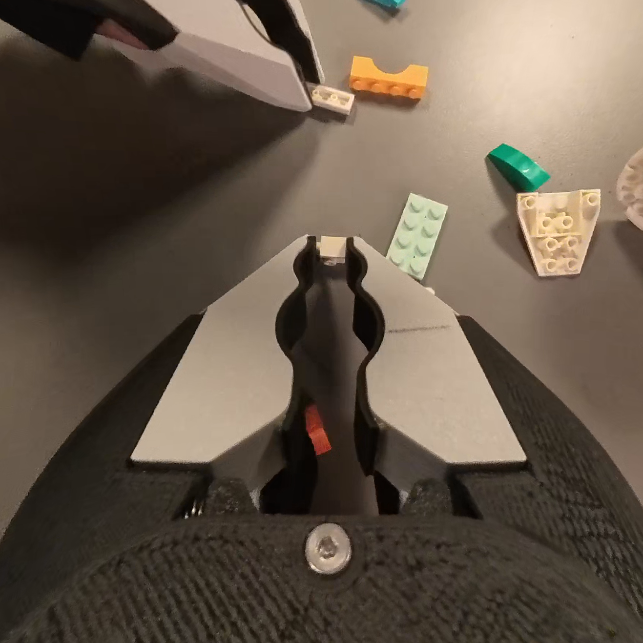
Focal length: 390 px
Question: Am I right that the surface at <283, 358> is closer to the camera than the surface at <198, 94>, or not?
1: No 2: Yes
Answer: 2

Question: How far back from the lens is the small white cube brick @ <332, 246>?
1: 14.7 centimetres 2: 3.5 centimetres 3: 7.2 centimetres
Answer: 1

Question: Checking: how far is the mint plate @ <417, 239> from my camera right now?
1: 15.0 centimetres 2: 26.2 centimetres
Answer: 1

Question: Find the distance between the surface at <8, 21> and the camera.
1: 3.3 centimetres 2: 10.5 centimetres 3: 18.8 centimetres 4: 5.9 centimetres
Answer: 2

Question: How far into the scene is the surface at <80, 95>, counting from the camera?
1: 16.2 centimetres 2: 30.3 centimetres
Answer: 1

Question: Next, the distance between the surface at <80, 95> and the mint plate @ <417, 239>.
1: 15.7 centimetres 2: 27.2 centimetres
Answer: 1

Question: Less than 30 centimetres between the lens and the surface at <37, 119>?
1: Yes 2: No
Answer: 1

